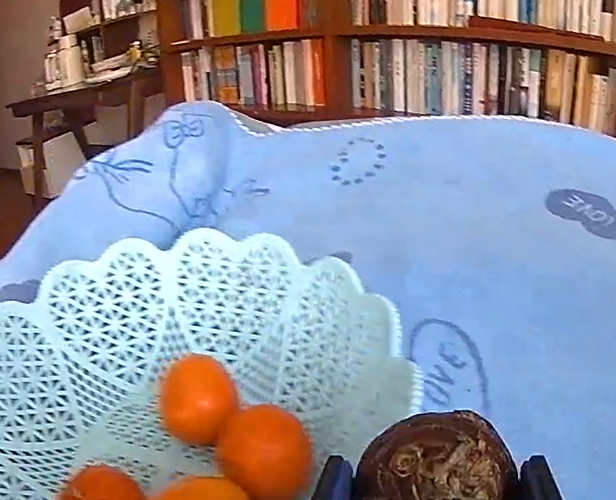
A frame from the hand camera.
### Depth to the spot at (216, 47), please.
(A) 84.1 cm
(B) 178.4 cm
(C) 378.6 cm
(B) 178.4 cm

### Give me the range from the camera to the spot at (149, 34).
(A) 225.3 cm
(B) 152.2 cm
(A) 225.3 cm

### Which of the spot at (62, 35) and the spot at (464, 472) is at the front, depth-wise?
(A) the spot at (62, 35)
(B) the spot at (464, 472)
(B) the spot at (464, 472)

